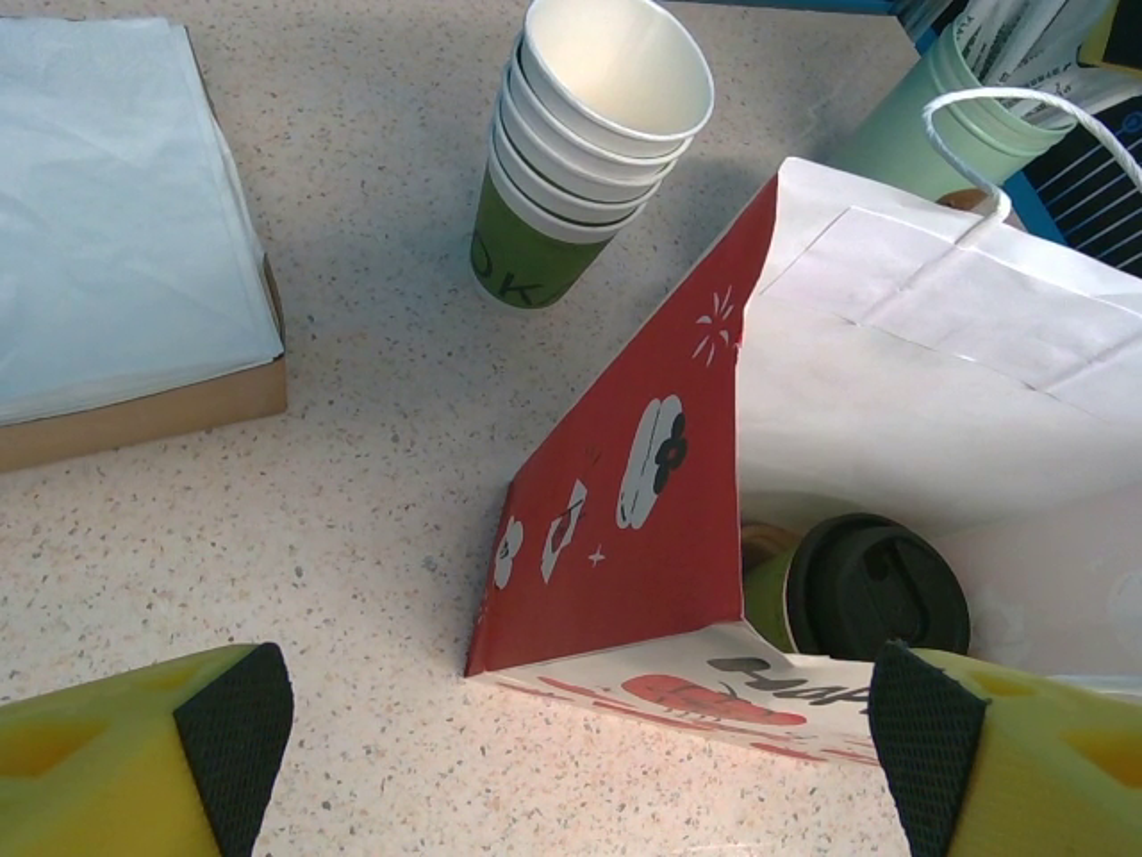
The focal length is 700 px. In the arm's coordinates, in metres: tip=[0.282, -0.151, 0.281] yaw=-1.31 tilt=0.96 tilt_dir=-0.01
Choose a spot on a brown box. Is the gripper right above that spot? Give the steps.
Brown box: pixel (125, 232)
Going straight down, the gripper lands at: (374, 727)
Offset right in the picture ≈ -0.143 m
Offset up in the picture ≈ 0.202 m
Picture right, in the arm's axes = (cos(yaw), sin(yaw)) = (cos(-1.31), sin(-1.31)) = (0.258, -0.966)
Picture up, in the arm's axes = (-sin(yaw), cos(yaw)) = (0.966, 0.258)
Move = offset right × picture right + offset up × picture up = -0.143 × (0.258, -0.966) + 0.202 × (0.966, 0.258) = (0.158, 0.190) m
Goal = tip + move = (0.282, -0.151) + (0.158, 0.190) = (0.440, 0.039) m
Distance to move = √(0.158² + 0.190²) = 0.247 m
Lined up (within 0.02 m)? 0.247 ≥ 0.02, so no
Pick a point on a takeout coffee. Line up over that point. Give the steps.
Takeout coffee: pixel (853, 590)
Going straight down, the gripper lands at: (374, 727)
Offset right in the picture ≈ 0.176 m
Offset up in the picture ≈ 0.054 m
Picture right, in the arm's axes = (cos(yaw), sin(yaw)) = (cos(-1.31), sin(-1.31)) = (0.258, -0.966)
Picture up, in the arm's axes = (-sin(yaw), cos(yaw)) = (0.966, 0.258)
Move = offset right × picture right + offset up × picture up = 0.176 × (0.258, -0.966) + 0.054 × (0.966, 0.258) = (0.098, -0.156) m
Goal = tip + move = (0.282, -0.151) + (0.098, -0.156) = (0.380, -0.307) m
Distance to move = √(0.098² + (-0.156)²) = 0.184 m
Lined up to begin with (within 0.02 m)? 0.184 ≥ 0.02, so no
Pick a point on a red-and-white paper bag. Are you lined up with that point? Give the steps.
Red-and-white paper bag: pixel (625, 538)
Going straight down, the gripper lands at: (374, 727)
Offset right in the picture ≈ 0.041 m
Offset up in the picture ≈ 0.045 m
Picture right, in the arm's axes = (cos(yaw), sin(yaw)) = (cos(-1.31), sin(-1.31)) = (0.258, -0.966)
Picture up, in the arm's axes = (-sin(yaw), cos(yaw)) = (0.966, 0.258)
Move = offset right × picture right + offset up × picture up = 0.041 × (0.258, -0.966) + 0.045 × (0.966, 0.258) = (0.054, -0.028) m
Goal = tip + move = (0.282, -0.151) + (0.054, -0.028) = (0.336, -0.179) m
Distance to move = √(0.054² + (-0.028)²) = 0.061 m
Lined up (within 0.02 m)? 0.061 ≥ 0.02, so no
